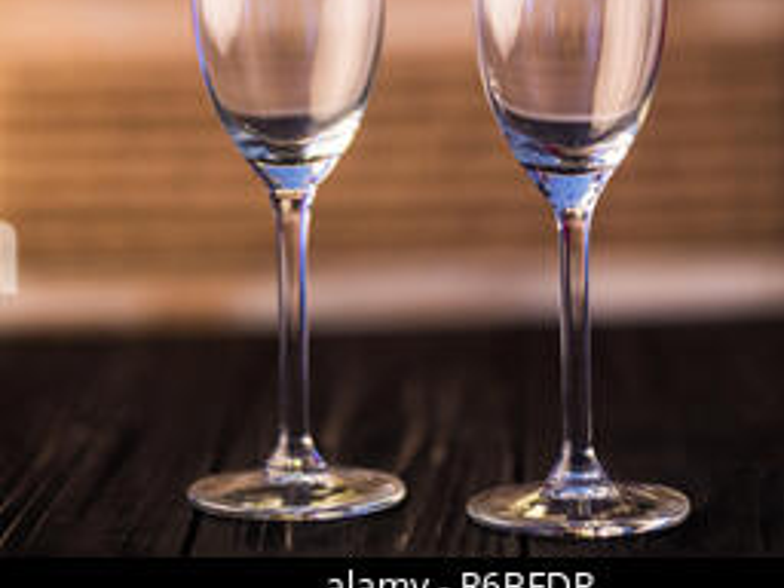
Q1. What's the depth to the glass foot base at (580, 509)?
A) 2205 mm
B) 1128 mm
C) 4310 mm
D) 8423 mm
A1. B)

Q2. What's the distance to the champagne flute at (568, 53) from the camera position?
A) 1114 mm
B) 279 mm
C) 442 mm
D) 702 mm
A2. A)

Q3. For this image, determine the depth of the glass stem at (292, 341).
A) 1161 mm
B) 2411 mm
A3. A)

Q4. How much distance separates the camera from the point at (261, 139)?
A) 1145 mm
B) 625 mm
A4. A)

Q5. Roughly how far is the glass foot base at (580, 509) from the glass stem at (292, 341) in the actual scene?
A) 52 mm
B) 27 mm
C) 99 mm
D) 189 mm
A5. C)

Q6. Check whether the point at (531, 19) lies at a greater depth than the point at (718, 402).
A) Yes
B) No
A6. B)

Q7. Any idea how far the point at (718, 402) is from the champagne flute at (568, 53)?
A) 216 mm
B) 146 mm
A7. A)

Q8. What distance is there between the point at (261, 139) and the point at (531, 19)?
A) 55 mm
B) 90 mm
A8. B)

